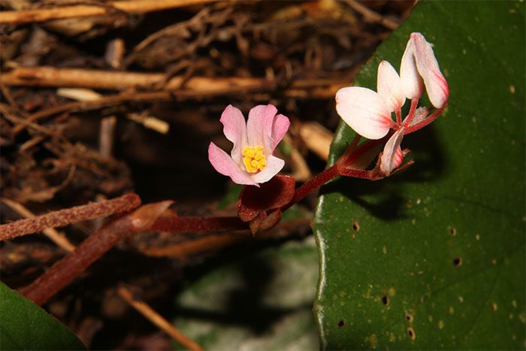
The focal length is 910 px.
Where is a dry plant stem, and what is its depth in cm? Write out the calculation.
Location: (147, 81)
Edge pixels: (0, 78), (346, 84)
Size in the image = sqrt((346 - 0)^2 + (84 - 78)^2) = 346 px
Actual size ≈ 11.8 cm
Depth = focal length * actual size / size in the image = 910 * 11.8 / 346 = 31.0 cm
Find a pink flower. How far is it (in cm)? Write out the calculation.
Location: (393, 99)
Edge pixels: (364, 137), (433, 54)
Size in the image = sqrt((433 - 364)^2 + (137 - 54)^2) = 108 px
Actual size ≈ 2.5 cm
Depth = focal length * actual size / size in the image = 910 * 2.5 / 108 = 21.1 cm
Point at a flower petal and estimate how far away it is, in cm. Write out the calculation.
Location: (430, 71)
Edge pixels: (416, 33), (442, 106)
Size in the image = sqrt((442 - 416)^2 + (106 - 33)^2) = 77 px
Actual size ≈ 1.8 cm
Depth = focal length * actual size / size in the image = 910 * 1.8 / 77 = 21.3 cm
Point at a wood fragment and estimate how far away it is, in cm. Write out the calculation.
Location: (150, 122)
Edge pixels: (127, 114), (169, 129)
Size in the image = sqrt((169 - 127)^2 + (129 - 114)^2) = 45 px
Actual size ≈ 1.6 cm
Depth = focal length * actual size / size in the image = 910 * 1.6 / 45 = 32.4 cm
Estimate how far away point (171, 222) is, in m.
0.251
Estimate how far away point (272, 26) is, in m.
0.333
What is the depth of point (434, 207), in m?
0.251
